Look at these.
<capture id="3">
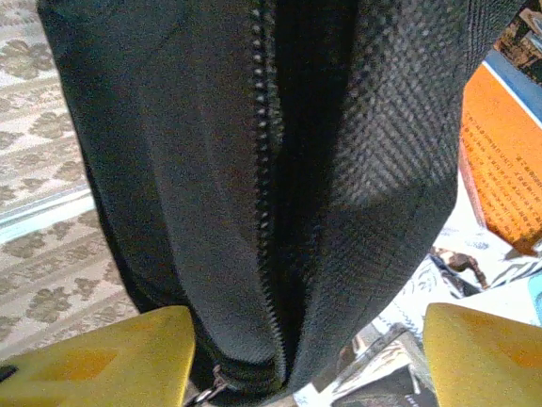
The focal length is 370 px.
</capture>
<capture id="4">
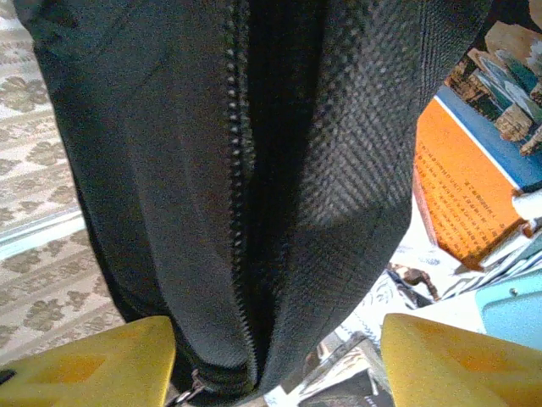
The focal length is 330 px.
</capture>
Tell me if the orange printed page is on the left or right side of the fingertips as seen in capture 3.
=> right
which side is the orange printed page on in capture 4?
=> right
